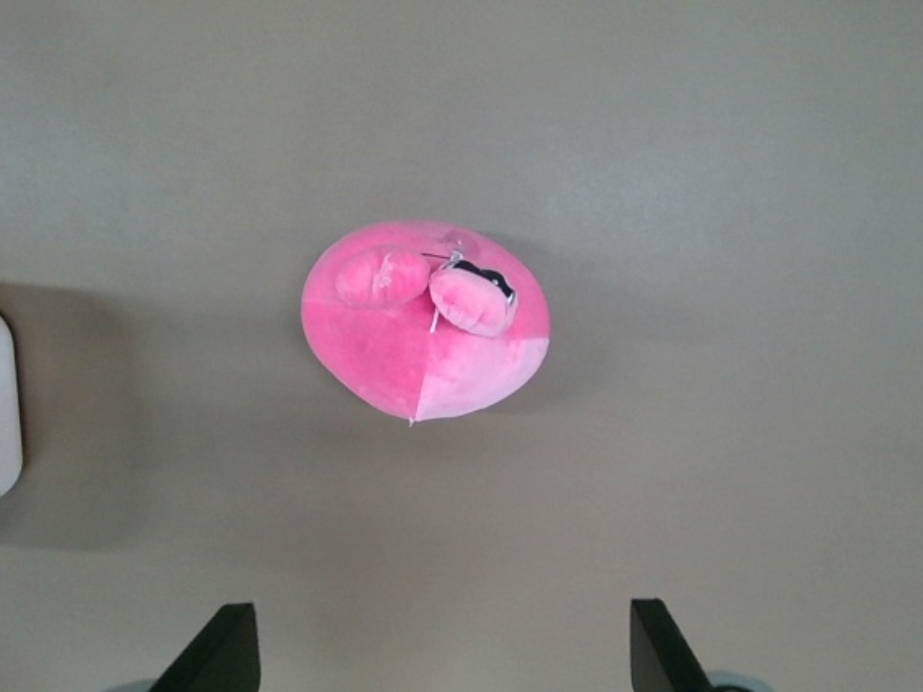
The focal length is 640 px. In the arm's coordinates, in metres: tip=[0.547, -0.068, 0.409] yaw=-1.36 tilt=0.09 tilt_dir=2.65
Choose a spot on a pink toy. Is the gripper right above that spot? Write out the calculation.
Pink toy: pixel (423, 314)
Going straight down, the gripper lands at: (492, 389)
Error right in the picture: about -0.042 m
Error up in the picture: about 0.056 m
Picture right, in the arm's axes = (cos(yaw), sin(yaw)) = (cos(-1.36), sin(-1.36)) = (0.209, -0.978)
Picture up, in the arm's axes = (-sin(yaw), cos(yaw)) = (0.978, 0.209)
Move = error right * picture right + error up * picture up = -0.042 * (0.209, -0.978) + 0.056 * (0.978, 0.209) = (0.046, 0.053) m
Target = tip + move = (0.547, -0.068) + (0.046, 0.053) = (0.593, -0.015) m
Length of the move = sqrt(0.046^2 + 0.053^2) = 0.070 m
Lined up (within 0.02 m)? 0.070 >= 0.02, so no
